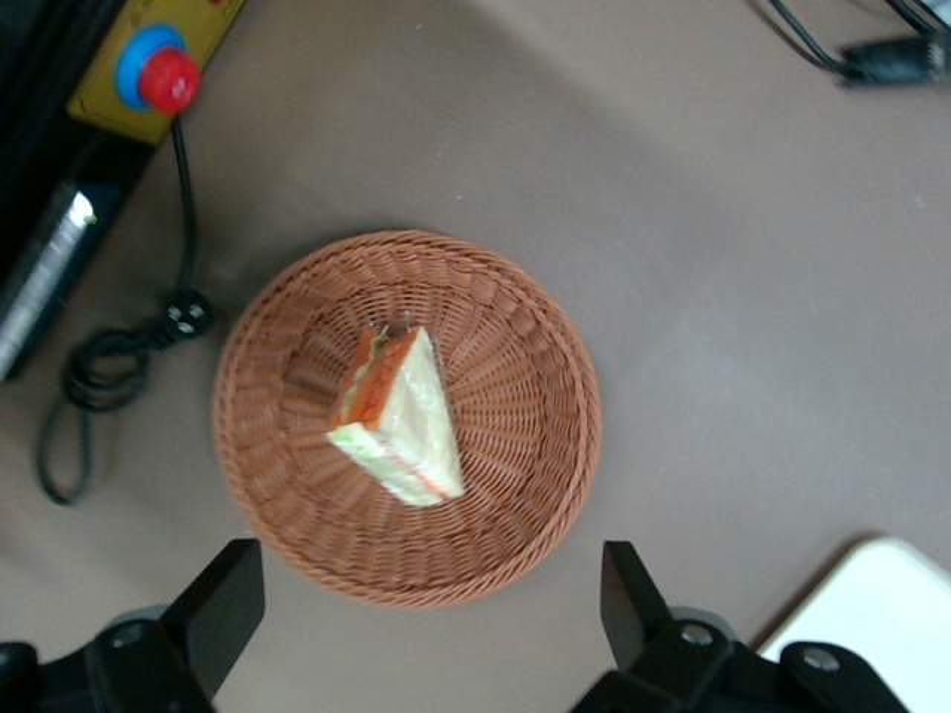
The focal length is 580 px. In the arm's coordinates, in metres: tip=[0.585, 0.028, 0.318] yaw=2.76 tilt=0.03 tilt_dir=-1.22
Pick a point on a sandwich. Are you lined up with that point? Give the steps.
Sandwich: pixel (400, 415)
Going straight down, the gripper lands at: (469, 374)
Gap right in the image ~ -0.042 m
Gap up in the image ~ -0.010 m
Image right, in the arm's axes = (cos(yaw), sin(yaw)) = (cos(2.76), sin(2.76)) = (-0.928, 0.372)
Image up, in the arm's axes = (-sin(yaw), cos(yaw)) = (-0.372, -0.928)
Move = gap right * image right + gap up * image up = -0.042 * (-0.928, 0.372) + (-0.010) * (-0.372, -0.928) = (0.043, -0.006) m
New position = tip + move = (0.585, 0.028) + (0.043, -0.006) = (0.628, 0.022) m
Length of the move = sqrt(0.043**2 + (-0.006)**2) = 0.043 m
Lined up (within 0.02 m)? 0.043 >= 0.02, so no
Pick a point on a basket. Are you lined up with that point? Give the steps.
Basket: pixel (529, 492)
Going straight down, the gripper lands at: (469, 374)
Gap right in the image ~ 0.049 m
Gap up in the image ~ -0.100 m
Image right, in the arm's axes = (cos(yaw), sin(yaw)) = (cos(2.76), sin(2.76)) = (-0.928, 0.372)
Image up, in the arm's axes = (-sin(yaw), cos(yaw)) = (-0.372, -0.928)
Move = gap right * image right + gap up * image up = 0.049 * (-0.928, 0.372) + (-0.100) * (-0.372, -0.928) = (-0.008, 0.111) m
New position = tip + move = (0.585, 0.028) + (-0.008, 0.111) = (0.577, 0.139) m
Length of the move = sqrt((-0.008)**2 + 0.111**2) = 0.111 m
Lined up (within 0.02 m)? 0.111 >= 0.02, so no
